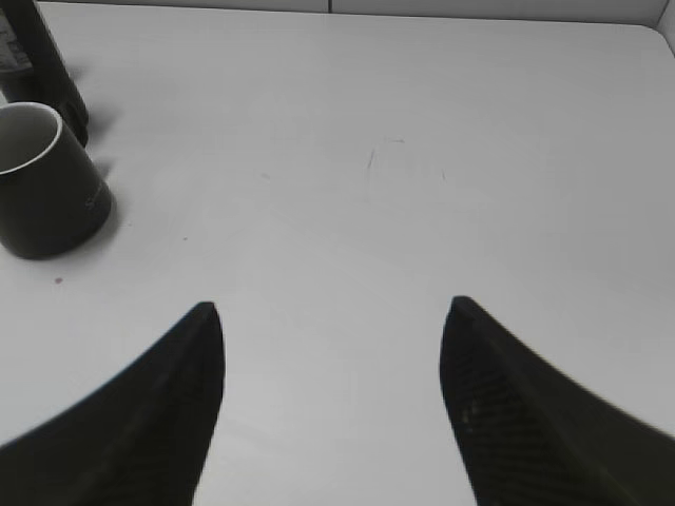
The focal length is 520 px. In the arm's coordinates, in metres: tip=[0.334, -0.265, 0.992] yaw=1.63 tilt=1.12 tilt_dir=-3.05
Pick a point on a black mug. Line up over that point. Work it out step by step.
Black mug: at (44, 185)
Spot straight below the gripper: below the image
Error right in the image ~ -0.207 m
Error up in the image ~ 0.206 m
Image right, in the arm's axes = (cos(yaw), sin(yaw)) = (cos(1.63), sin(1.63)) = (-0.059, 0.998)
Image up, in the arm's axes = (-sin(yaw), cos(yaw)) = (-0.998, -0.059)
Move = error right * image right + error up * image up = -0.207 * (-0.059, 0.998) + 0.206 * (-0.998, -0.059) = (-0.193, -0.219) m
New position = tip + move = (0.334, -0.265) + (-0.193, -0.219) = (0.141, -0.484) m
Length of the move = sqrt((-0.193)**2 + (-0.219)**2) = 0.292 m
Already lined up (within 0.02 m)? 0.292 >= 0.02, so no
